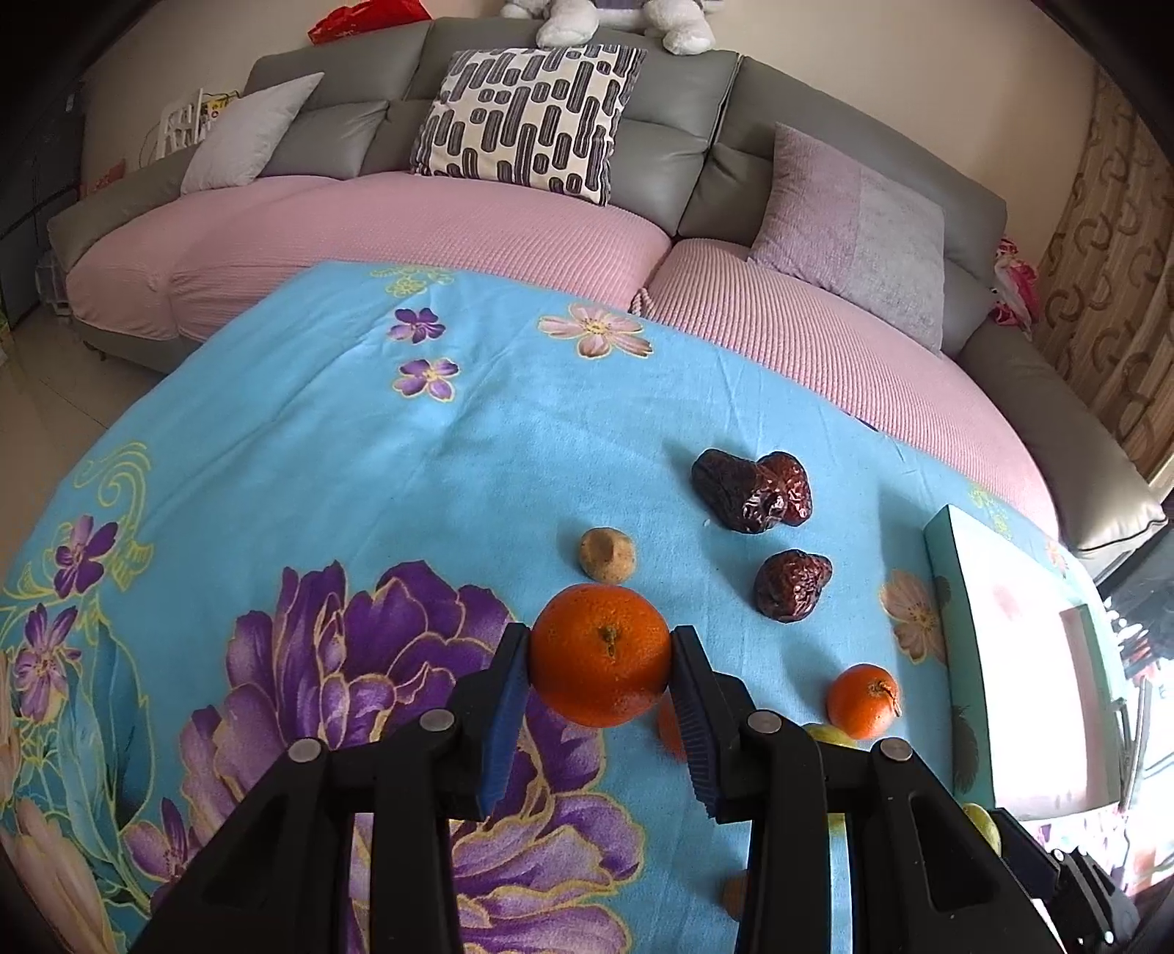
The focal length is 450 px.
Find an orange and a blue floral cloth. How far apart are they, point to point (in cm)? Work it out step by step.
Orange: pixel (601, 647), depth: about 10.3 cm
Blue floral cloth: pixel (315, 528), depth: about 17.1 cm
Difference across the image: about 12.7 cm
Depth difference = 17.1 - 10.3 = 6.8 cm
Total distance = sqrt(difference across the image^2 + depth difference^2) = sqrt(12.7^2 + 6.8^2) = 14.4 cm
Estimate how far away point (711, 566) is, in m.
0.217
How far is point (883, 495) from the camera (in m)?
0.293
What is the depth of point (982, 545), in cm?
26.2
